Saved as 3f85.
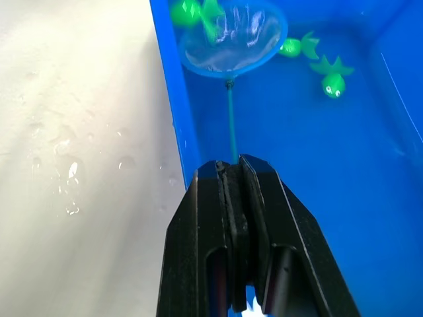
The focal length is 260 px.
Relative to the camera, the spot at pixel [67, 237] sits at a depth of 17.7 centimetres.
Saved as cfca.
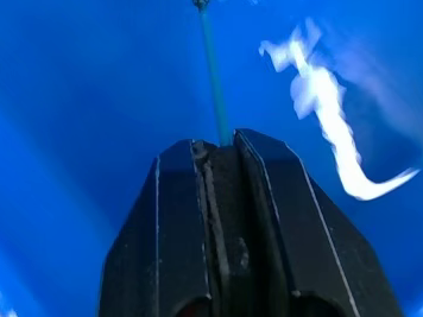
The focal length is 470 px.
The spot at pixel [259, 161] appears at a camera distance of 7.3 centimetres.
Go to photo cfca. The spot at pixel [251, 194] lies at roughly 7.2 centimetres from the camera.
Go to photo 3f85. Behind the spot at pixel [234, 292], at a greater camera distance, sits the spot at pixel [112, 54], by 17.6 centimetres.
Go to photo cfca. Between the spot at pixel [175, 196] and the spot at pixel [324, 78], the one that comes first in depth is the spot at pixel [175, 196].
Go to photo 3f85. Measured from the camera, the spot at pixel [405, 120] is 20.5 centimetres away.
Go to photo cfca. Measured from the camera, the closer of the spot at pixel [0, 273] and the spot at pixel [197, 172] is the spot at pixel [197, 172].
